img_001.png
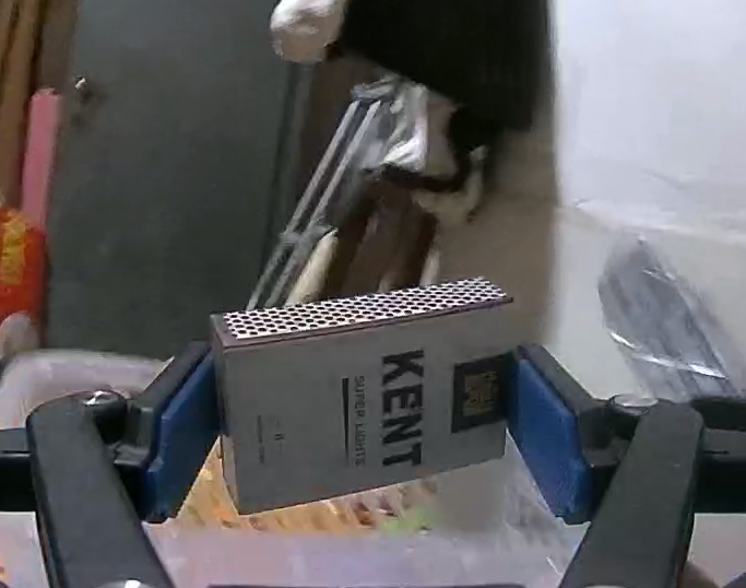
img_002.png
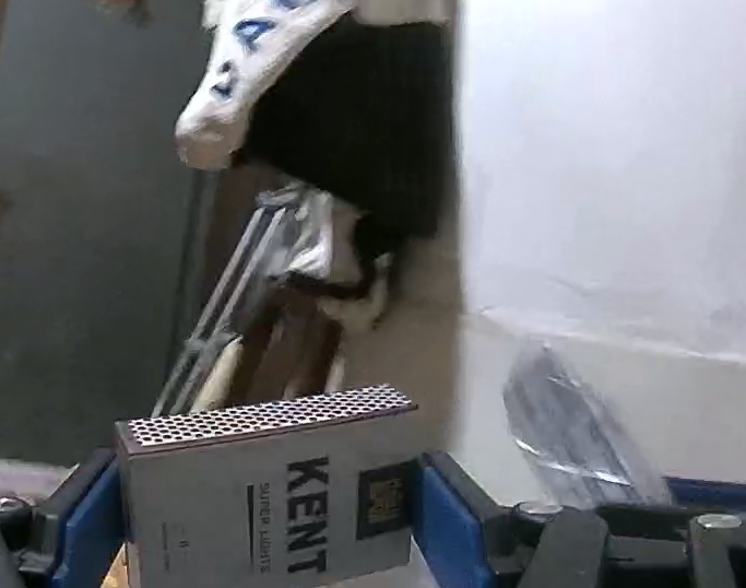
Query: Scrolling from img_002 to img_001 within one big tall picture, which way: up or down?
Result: down
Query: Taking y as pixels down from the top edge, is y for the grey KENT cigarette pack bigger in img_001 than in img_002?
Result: no
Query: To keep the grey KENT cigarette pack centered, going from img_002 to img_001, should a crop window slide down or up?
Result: up
